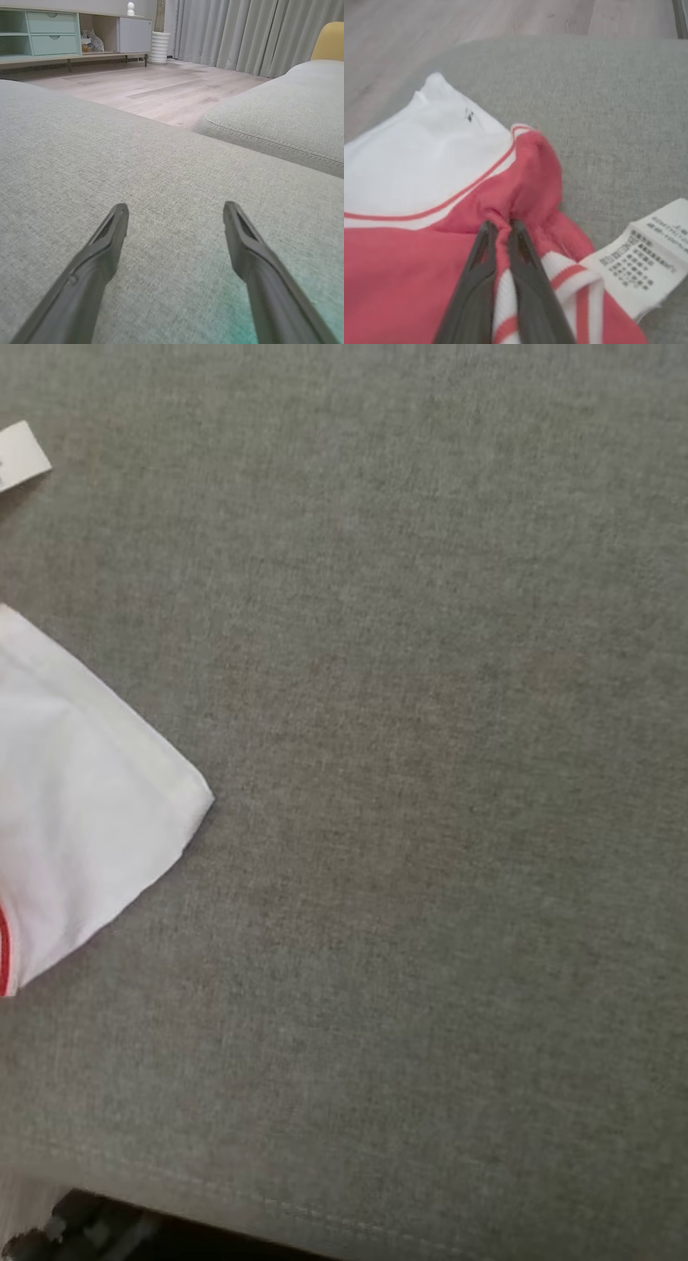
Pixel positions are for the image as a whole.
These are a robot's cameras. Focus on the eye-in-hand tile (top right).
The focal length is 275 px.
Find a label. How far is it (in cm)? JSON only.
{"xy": [664, 247], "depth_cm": 11.6}
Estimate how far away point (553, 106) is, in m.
0.196
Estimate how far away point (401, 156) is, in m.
0.170
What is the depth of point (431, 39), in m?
1.114
